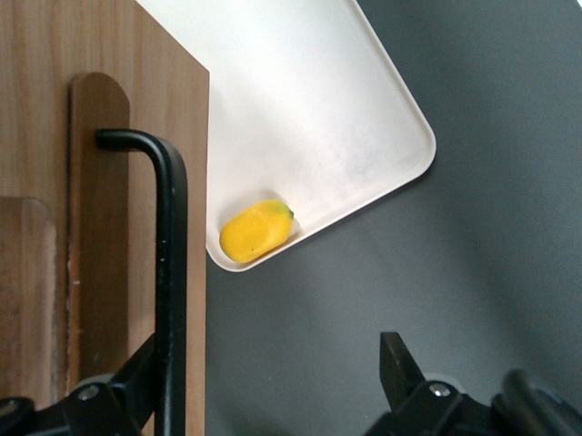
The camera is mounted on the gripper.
Prompt: Please check if the yellow fruit located at (259, 229)'s width goes beyond 2.8 cm.
Response: Yes.

Prompt: Please estimate the real-world length of the yellow fruit located at (259, 229), taking its longest visible dimension. Tell me briefly.
Response: Maybe 8.0 cm.

